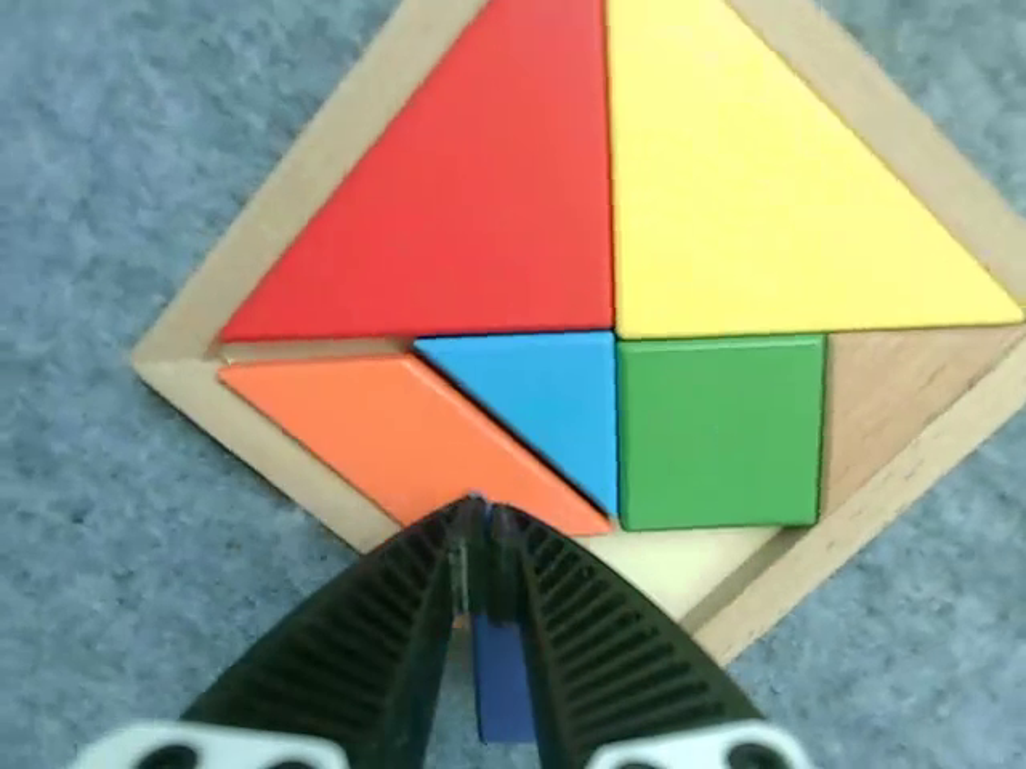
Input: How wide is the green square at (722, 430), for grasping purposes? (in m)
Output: My estimate is 0.035 meters.
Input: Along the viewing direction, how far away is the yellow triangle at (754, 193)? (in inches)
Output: Roughly 4.6 inches.
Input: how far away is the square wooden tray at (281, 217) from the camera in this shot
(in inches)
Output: About 4.7 inches from the camera.
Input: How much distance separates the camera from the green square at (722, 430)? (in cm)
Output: About 12.5 centimeters from the camera.
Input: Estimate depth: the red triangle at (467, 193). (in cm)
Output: I'd estimate 11.7 centimeters.
